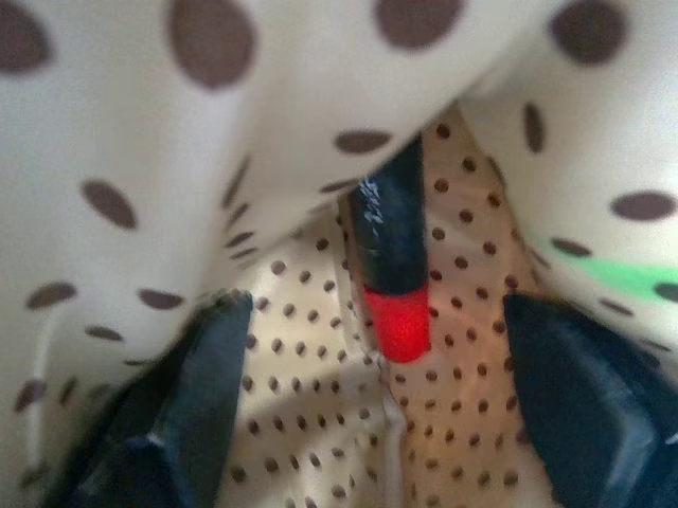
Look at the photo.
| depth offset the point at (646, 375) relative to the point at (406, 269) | -0.050 m |
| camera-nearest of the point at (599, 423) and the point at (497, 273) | The point at (599, 423) |
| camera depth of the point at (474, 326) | 0.117 m |
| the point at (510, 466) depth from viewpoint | 0.112 m |
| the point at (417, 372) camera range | 0.125 m |
